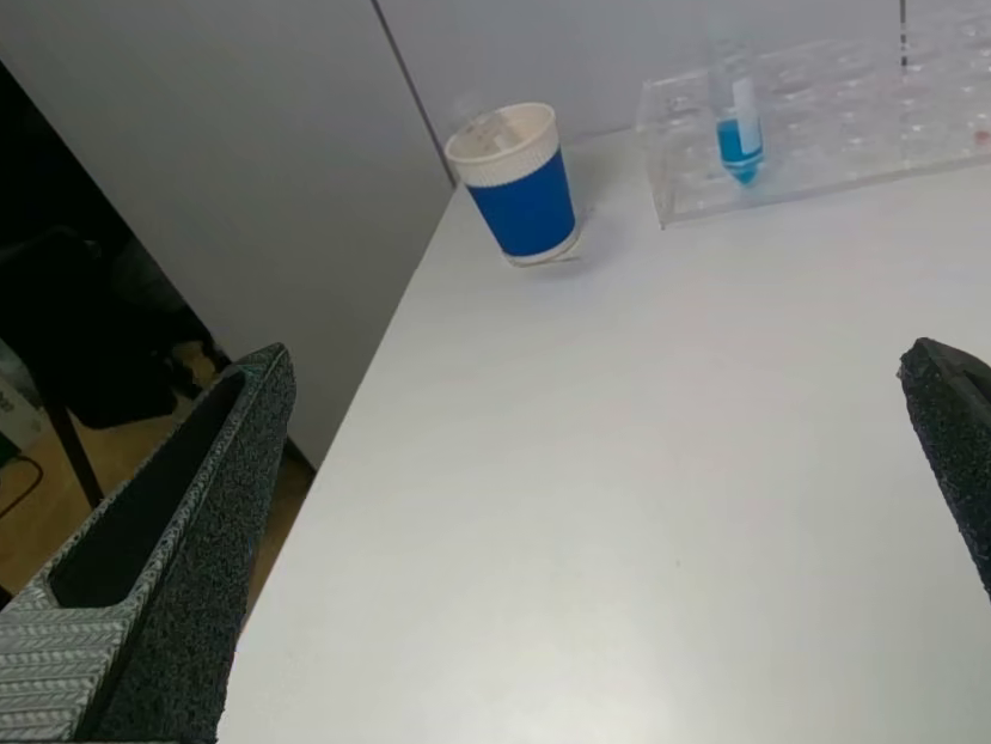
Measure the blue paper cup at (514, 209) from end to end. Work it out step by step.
Real size ~ 11.5 cm
Edges: (495, 110), (526, 265)
Size in pixels = sqrt((526 - 495)**2 + (265 - 110)**2) = 158 px
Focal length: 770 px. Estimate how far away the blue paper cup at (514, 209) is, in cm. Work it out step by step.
Distance from the camera = focal length * real size / size in pixels = 770 * 11.5 / 158 = 56.0 cm
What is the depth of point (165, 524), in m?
0.087
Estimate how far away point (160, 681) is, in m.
0.078
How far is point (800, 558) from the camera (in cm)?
32.2
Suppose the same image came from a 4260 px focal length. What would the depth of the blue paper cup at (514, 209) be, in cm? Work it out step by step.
Distance from the camera = focal length * real size / size in pixels = 4260 * 11.5 / 158 = 310.1 cm
